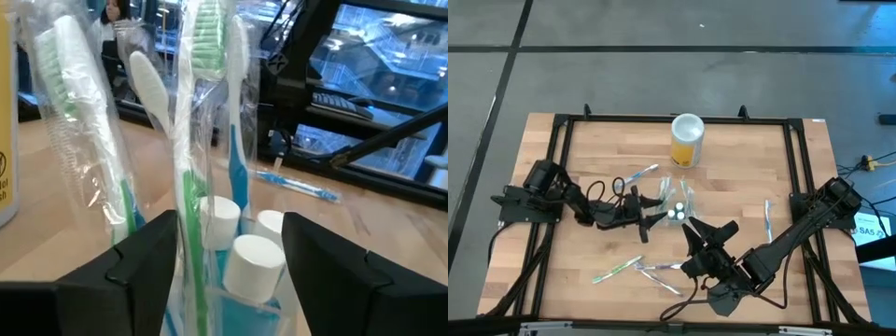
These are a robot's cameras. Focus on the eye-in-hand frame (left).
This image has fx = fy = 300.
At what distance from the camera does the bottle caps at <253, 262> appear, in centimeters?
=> 12.4 cm
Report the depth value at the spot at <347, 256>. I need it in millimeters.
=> 74 mm
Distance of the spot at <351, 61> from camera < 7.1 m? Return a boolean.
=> true
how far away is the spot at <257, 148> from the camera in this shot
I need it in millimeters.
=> 572 mm
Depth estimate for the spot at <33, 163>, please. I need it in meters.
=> 0.354 m
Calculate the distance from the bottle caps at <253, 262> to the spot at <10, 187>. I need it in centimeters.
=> 22.1 cm
